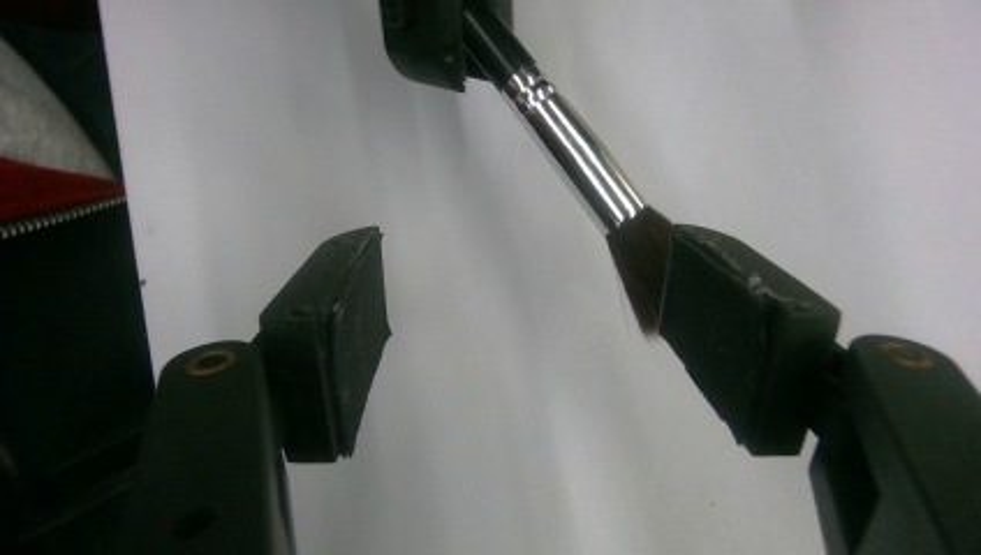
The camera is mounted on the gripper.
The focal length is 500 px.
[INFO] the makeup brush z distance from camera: 11 centimetres
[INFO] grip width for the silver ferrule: 1 centimetre
